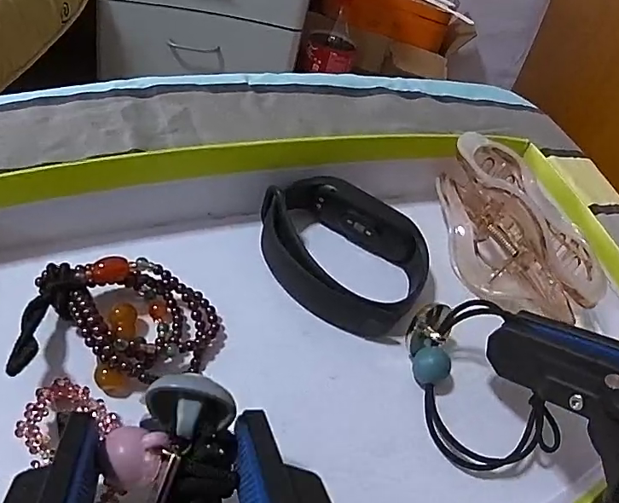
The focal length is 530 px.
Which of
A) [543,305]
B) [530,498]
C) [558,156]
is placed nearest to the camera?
[530,498]

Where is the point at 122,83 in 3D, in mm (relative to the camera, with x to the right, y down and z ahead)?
(-92, -89, 248)

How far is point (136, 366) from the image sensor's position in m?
0.141

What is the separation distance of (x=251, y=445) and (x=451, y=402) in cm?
9.8

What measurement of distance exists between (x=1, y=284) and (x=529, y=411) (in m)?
0.197

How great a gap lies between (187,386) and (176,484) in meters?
0.021

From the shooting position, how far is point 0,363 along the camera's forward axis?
0.134m

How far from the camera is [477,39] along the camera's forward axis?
1319mm

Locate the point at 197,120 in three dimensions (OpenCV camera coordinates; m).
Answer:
(-0.051, -0.063, 0.240)

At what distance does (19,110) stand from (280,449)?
19.3 cm

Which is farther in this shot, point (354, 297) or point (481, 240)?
point (481, 240)

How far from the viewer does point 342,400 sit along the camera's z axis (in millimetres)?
162

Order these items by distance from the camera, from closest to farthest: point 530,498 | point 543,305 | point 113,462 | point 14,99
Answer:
point 113,462 < point 530,498 < point 543,305 < point 14,99

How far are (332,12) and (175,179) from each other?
3.255 feet

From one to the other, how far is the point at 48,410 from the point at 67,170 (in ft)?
0.252

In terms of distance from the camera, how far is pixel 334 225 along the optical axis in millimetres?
209

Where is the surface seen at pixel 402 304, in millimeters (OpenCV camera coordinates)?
(32, 17, 177)

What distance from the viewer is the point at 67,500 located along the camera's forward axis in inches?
2.88

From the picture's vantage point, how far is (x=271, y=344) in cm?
16.8

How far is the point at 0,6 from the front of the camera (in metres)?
0.596

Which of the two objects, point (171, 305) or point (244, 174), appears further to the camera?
point (244, 174)

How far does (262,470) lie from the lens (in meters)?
0.091
